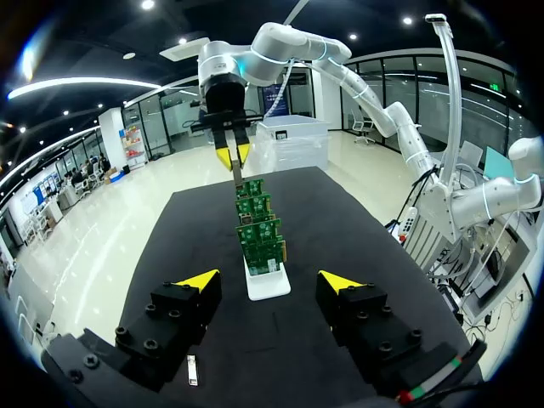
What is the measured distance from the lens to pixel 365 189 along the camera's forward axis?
2.14 m

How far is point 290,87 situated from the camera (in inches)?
176.74

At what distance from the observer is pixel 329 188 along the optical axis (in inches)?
25.17

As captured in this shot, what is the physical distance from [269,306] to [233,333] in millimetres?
84

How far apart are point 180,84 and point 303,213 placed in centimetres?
605.3

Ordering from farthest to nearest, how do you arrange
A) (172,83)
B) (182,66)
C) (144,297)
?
(172,83)
(182,66)
(144,297)

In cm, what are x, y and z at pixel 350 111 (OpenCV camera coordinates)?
(239.7, -295.4, 462.2)

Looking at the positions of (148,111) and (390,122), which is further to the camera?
(148,111)

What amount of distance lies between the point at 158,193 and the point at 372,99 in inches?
129.16

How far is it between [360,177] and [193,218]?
2.53 metres

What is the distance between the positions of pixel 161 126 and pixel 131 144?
1232 millimetres

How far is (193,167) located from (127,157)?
3.26 m

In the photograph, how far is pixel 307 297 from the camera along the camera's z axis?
0.30 m

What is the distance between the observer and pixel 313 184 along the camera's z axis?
67.3 centimetres

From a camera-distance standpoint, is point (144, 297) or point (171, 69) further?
point (171, 69)

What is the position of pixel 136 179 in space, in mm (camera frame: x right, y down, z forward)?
(-3614, -716, 3675)

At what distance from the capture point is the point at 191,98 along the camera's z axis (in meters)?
4.41

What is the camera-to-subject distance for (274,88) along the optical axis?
430.3cm

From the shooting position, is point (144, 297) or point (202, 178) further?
point (202, 178)

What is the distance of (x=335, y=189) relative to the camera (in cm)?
63.0

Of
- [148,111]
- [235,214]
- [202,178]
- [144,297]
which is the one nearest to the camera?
[144,297]

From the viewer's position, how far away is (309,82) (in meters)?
4.48

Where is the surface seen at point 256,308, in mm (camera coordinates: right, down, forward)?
(-31, 183, 286)
